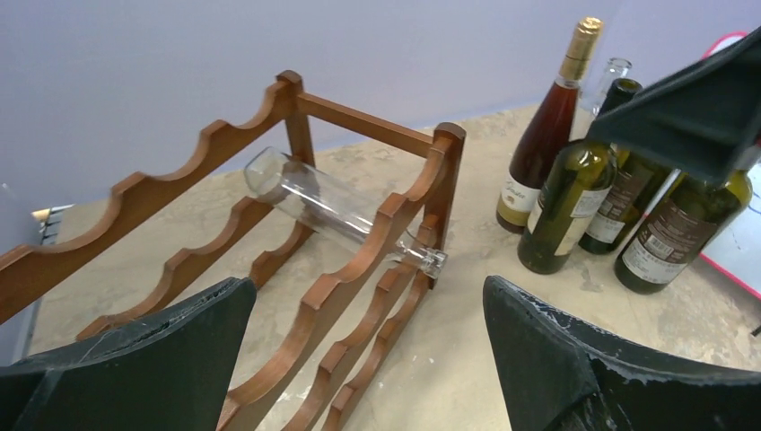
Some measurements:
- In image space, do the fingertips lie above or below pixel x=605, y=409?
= above
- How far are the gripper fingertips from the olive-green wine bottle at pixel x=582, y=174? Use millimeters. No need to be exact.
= 388
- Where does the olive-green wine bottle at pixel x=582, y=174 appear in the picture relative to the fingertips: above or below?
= above
